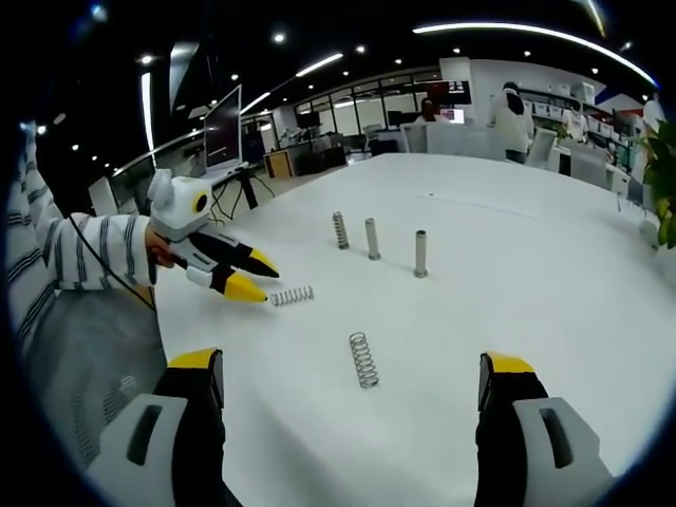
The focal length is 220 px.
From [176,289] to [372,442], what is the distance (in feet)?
1.38

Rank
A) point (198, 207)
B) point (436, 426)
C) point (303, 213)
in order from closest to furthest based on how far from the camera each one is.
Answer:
1. point (436, 426)
2. point (198, 207)
3. point (303, 213)

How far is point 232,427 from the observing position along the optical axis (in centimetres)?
13.5

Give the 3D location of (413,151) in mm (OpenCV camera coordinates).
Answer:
(632, -1011, 1897)

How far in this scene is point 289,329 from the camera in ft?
0.76

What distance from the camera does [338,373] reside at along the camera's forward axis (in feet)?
0.58

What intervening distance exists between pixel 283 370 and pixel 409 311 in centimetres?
14.0

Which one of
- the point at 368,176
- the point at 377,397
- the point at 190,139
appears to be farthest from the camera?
the point at 190,139

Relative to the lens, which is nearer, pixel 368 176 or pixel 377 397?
pixel 377 397

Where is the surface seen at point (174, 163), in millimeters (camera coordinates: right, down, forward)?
(-4439, -2434, 4103)

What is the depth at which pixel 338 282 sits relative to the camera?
285 mm

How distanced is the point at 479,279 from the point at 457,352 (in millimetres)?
109

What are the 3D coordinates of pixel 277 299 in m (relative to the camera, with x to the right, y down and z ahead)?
(-0.089, 0.053, 0.272)

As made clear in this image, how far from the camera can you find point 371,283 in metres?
0.27

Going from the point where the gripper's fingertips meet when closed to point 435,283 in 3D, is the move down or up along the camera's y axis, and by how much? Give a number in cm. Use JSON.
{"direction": "up", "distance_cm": 3.1}

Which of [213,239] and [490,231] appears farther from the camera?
[490,231]

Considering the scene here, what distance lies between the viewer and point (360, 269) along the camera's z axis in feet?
0.98

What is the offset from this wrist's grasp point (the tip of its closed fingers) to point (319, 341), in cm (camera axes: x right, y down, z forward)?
(-3.2, 2.2, 8.6)

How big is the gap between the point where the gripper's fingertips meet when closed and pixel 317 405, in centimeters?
7.1

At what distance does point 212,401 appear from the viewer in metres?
0.06

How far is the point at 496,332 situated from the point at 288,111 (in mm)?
6747

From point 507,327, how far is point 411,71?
6.26 meters

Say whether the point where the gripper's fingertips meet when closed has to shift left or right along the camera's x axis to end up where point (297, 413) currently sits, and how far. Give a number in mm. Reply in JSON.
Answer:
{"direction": "left", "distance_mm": 45}

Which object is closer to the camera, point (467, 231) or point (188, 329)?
point (188, 329)

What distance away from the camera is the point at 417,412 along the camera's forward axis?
13.4cm

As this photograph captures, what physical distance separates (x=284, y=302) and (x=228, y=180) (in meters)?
0.44

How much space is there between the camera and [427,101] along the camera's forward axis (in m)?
1.68
